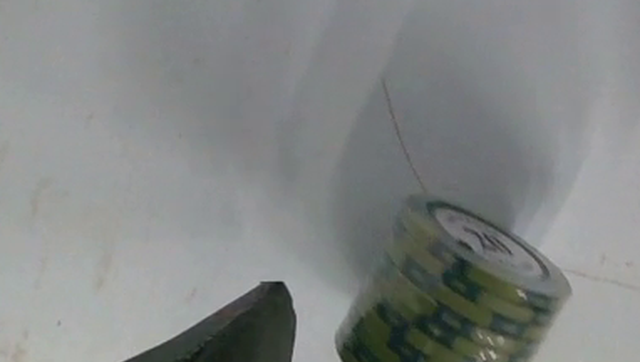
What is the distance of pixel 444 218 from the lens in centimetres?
15.2

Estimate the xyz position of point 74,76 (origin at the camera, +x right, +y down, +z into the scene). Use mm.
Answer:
(-52, -22, 172)

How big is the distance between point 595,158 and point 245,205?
83 millimetres

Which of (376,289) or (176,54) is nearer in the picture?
(376,289)

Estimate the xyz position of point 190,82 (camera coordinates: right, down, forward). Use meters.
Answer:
(-0.027, -0.021, 0.169)

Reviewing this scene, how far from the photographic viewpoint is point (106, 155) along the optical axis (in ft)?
0.573

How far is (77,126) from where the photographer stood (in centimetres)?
17.4

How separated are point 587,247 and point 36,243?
0.129 m

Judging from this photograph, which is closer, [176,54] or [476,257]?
[476,257]

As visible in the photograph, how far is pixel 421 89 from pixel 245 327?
2.75 inches

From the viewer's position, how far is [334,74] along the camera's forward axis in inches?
6.51

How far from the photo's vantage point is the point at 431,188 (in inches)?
6.62

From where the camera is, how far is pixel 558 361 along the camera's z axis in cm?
17.3

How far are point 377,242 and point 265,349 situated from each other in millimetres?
47

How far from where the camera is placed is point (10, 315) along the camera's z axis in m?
0.185

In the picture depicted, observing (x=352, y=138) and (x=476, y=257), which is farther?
(x=352, y=138)

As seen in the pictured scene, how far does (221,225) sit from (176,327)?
0.092 ft

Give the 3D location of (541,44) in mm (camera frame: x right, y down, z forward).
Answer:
(50, -31, 159)

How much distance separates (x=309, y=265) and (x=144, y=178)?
42 millimetres

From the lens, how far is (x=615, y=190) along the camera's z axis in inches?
6.43

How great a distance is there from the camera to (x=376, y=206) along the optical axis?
0.170 m
